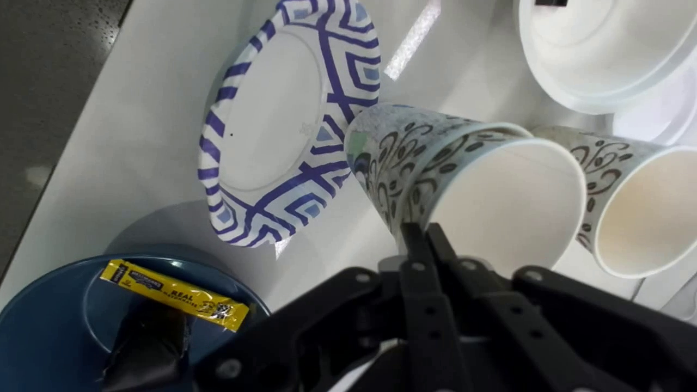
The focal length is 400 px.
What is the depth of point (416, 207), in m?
0.17
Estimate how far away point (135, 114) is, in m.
0.26
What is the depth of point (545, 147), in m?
0.17
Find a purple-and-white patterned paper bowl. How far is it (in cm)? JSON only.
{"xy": [271, 120], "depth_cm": 27.8}
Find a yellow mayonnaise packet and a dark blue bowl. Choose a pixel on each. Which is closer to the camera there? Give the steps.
Yellow mayonnaise packet: at (175, 296), depth ≈ 30.8 cm
Dark blue bowl: at (37, 315), depth ≈ 26.1 cm
Comparison: 26.1 < 30.8
Answer: dark blue bowl
